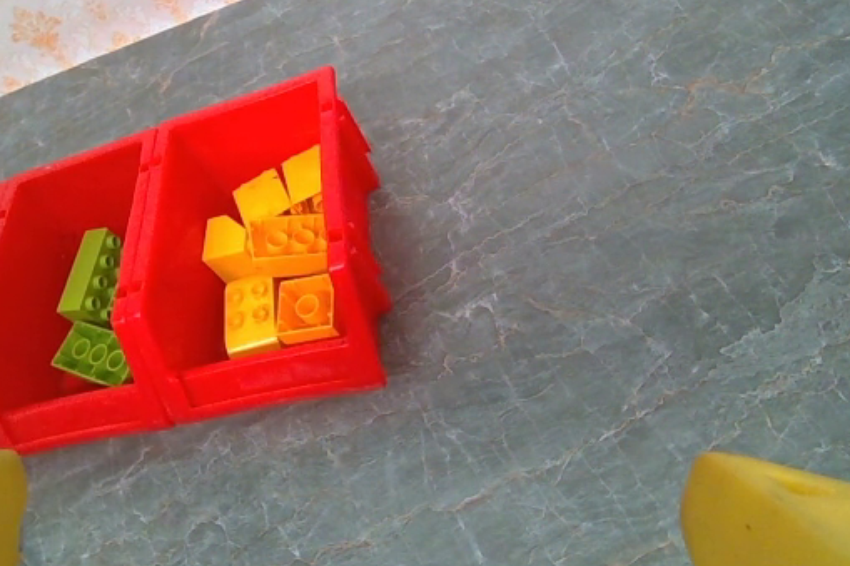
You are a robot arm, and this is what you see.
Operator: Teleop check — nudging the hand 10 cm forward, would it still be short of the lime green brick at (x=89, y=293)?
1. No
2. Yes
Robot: 2. Yes
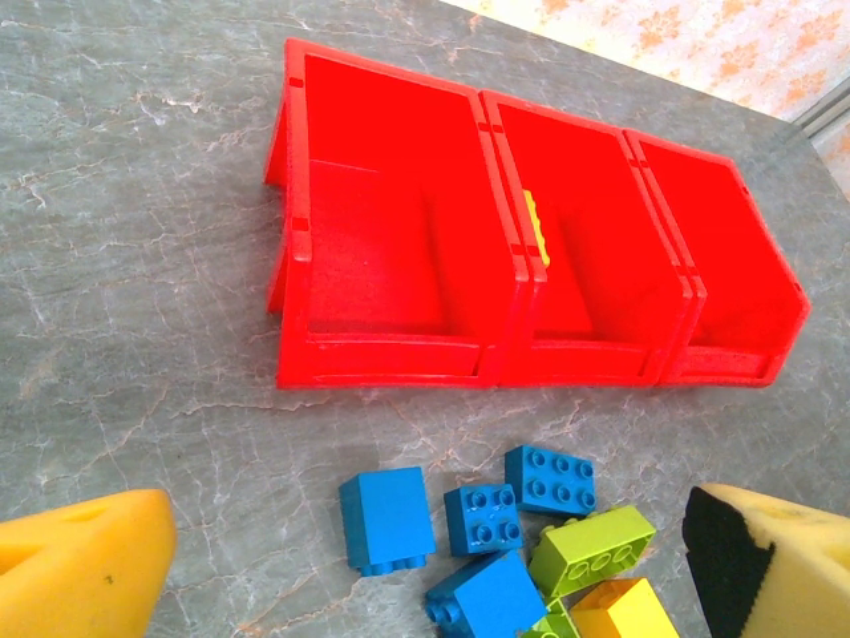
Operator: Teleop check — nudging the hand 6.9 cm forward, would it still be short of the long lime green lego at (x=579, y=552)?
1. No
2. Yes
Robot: 2. Yes
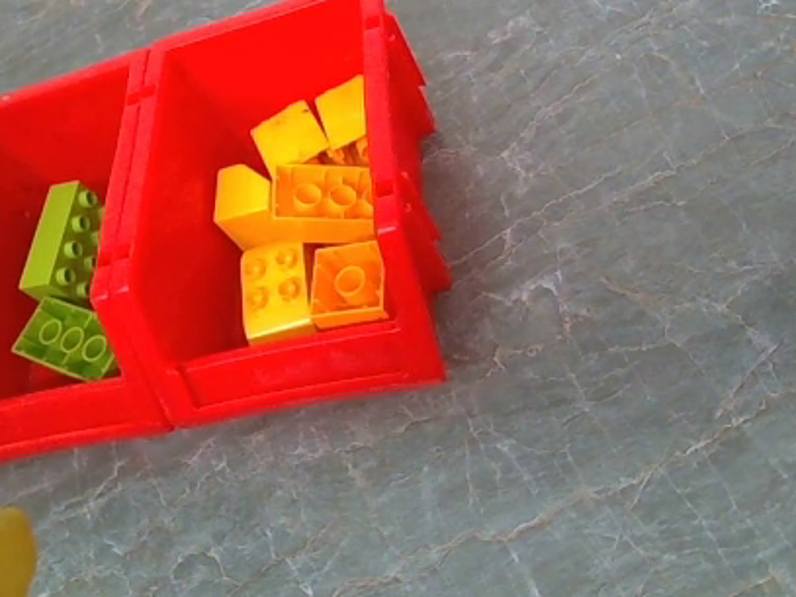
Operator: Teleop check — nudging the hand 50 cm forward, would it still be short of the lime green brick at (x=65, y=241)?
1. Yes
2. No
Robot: 2. No
